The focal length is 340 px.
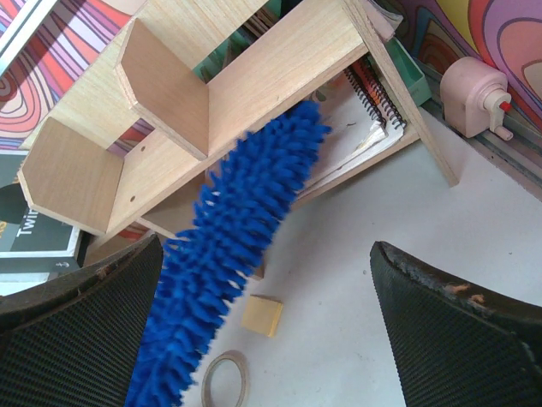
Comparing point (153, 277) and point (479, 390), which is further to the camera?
point (153, 277)

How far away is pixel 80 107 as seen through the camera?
0.440 metres

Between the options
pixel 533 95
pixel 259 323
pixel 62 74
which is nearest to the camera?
pixel 533 95

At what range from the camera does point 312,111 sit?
1.073 feet

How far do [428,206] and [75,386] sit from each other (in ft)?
1.454

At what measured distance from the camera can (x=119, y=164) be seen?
50.4 cm

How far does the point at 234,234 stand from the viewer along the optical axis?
0.307 metres

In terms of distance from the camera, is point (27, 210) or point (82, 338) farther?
point (27, 210)

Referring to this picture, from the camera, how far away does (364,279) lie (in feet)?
1.482

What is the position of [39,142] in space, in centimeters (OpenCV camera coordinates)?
(-28.8, -7.6, 41.8)

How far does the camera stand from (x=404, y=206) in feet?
1.529

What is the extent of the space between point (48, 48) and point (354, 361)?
751 mm

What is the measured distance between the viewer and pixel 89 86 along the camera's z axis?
0.419m

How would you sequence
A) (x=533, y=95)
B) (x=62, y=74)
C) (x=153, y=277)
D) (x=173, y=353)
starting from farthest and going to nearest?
(x=62, y=74)
(x=533, y=95)
(x=173, y=353)
(x=153, y=277)

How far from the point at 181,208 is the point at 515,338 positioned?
45.4 centimetres

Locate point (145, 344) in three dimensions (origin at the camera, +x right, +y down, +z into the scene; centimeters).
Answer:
(-11.4, 12.7, 30.3)

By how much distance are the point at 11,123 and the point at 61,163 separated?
41.9cm

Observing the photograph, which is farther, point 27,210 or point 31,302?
point 27,210

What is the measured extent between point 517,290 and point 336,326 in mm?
207

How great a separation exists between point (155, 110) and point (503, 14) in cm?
35.0

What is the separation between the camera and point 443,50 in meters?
0.508

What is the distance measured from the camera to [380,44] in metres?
0.280

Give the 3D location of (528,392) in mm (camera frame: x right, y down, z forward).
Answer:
(48, 35, 63)
